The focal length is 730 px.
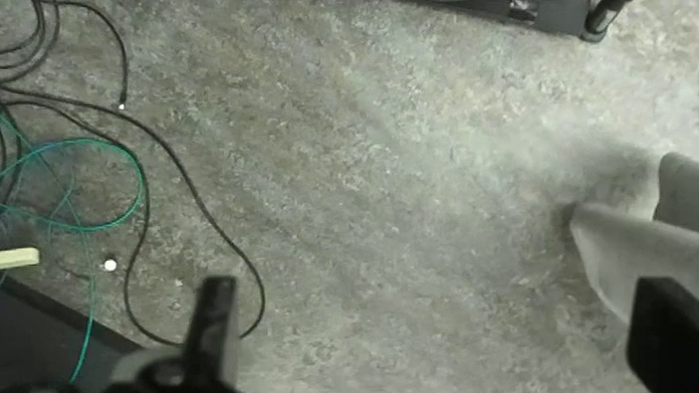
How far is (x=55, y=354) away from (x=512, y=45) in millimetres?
1156

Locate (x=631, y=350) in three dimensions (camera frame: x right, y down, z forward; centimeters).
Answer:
(6.1, 3.4, 16.5)

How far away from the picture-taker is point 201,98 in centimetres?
150.2

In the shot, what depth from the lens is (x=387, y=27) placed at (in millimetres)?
1478

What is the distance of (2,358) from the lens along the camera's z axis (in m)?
1.546

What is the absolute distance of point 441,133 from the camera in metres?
1.488

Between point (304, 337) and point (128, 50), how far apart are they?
0.705 metres

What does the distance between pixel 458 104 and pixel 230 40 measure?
0.481 meters

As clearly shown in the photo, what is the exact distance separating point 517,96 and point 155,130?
2.425ft

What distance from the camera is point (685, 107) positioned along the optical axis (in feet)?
4.807

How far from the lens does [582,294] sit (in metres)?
1.491

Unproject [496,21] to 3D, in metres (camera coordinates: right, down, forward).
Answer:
(0.285, -0.344, 1.468)

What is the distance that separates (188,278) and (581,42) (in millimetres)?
921

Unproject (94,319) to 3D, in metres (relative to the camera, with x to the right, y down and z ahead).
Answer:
(-0.553, 0.267, 1.537)

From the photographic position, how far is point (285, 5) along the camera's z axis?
148.3 cm

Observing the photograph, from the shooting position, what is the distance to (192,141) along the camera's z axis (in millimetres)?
1508

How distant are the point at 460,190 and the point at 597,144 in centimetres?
27.7

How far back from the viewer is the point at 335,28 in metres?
1.482
